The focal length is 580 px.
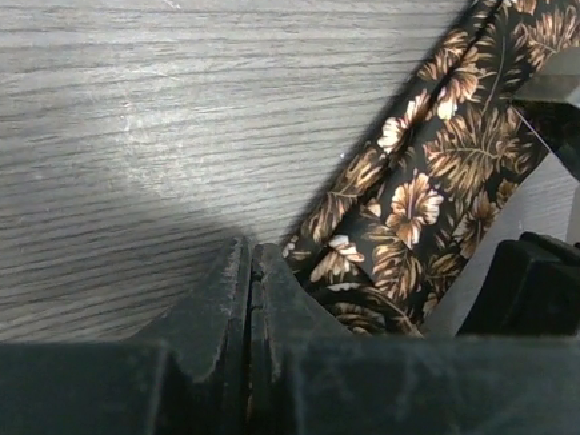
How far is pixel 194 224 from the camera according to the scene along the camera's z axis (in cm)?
14.2

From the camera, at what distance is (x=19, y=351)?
0.034m

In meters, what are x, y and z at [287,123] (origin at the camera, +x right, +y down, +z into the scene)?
(-0.001, -0.025, 0.151)

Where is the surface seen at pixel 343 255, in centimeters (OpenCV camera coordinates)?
(1.4, 1.0, 15.9)

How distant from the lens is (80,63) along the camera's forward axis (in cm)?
11.6

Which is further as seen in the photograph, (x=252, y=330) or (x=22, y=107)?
(x=22, y=107)

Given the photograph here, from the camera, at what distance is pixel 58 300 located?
0.414 ft

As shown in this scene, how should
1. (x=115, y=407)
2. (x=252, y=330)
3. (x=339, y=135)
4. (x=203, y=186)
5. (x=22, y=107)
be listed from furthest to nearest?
(x=339, y=135) > (x=203, y=186) > (x=22, y=107) > (x=252, y=330) > (x=115, y=407)

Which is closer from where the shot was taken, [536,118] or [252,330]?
[252,330]

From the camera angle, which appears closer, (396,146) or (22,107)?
(22,107)

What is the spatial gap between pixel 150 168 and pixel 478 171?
0.353 feet

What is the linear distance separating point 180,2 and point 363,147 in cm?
6.7

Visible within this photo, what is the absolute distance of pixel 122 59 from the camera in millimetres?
121

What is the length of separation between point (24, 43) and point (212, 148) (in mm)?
49

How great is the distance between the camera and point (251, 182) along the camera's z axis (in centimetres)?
14.9

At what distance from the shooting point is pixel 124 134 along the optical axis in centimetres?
12.6

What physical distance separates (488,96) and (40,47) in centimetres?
13.1

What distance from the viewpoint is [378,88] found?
0.167 m

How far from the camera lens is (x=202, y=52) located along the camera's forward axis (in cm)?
13.2

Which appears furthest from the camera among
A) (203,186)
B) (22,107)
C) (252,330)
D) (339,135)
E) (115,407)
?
(339,135)

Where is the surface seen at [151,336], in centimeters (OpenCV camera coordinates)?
(-2.0, 1.7, 8.4)

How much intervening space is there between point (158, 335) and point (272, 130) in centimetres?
7.7

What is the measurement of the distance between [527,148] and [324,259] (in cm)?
9.4
